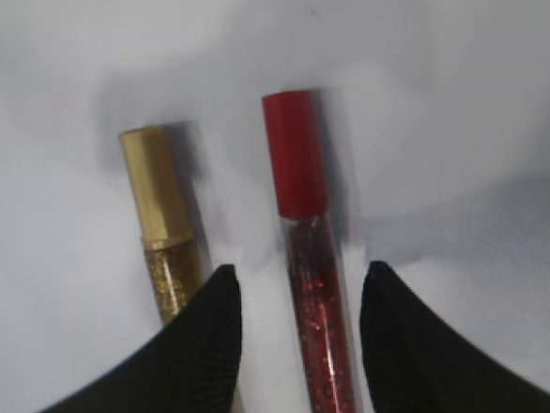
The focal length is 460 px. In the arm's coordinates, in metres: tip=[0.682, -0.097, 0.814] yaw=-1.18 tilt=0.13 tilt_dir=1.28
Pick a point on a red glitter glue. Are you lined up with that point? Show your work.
Red glitter glue: pixel (318, 300)
Where the gripper would land: (298, 270)
Gap right in the image: about 0.006 m
Gap up in the image: about -0.008 m
Image right, in the arm's axes = (cos(yaw), sin(yaw)) = (cos(-1.18), sin(-1.18)) = (0.381, -0.925)
Image up, in the arm's axes = (-sin(yaw), cos(yaw)) = (0.925, 0.381)
Move = gap right * image right + gap up * image up = 0.006 * (0.381, -0.925) + (-0.008) * (0.925, 0.381) = (-0.005, -0.009) m
Target = tip + move = (0.682, -0.097) + (-0.005, -0.009) = (0.677, -0.106) m
Length of the move = sqrt((-0.005)^2 + (-0.009)^2) = 0.010 m
Lined up (within 0.02 m)? 0.010 < 0.02, so yes
